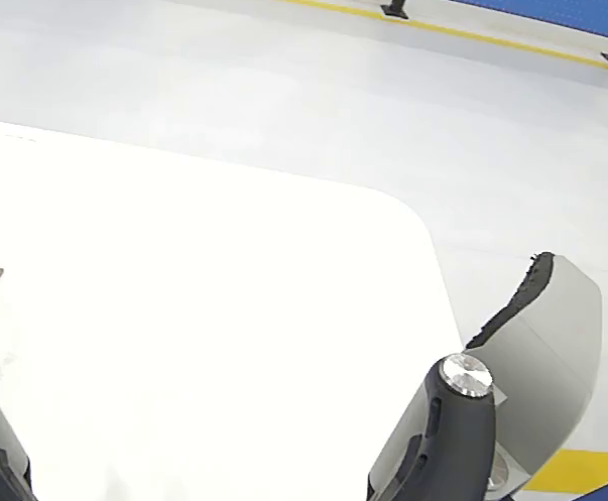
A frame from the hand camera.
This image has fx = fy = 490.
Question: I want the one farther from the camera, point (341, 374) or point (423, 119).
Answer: point (423, 119)

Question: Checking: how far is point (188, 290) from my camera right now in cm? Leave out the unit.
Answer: 32

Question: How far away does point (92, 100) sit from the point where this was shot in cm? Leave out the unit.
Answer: 164

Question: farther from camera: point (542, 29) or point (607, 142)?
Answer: point (542, 29)

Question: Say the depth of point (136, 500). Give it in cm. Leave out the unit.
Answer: 23

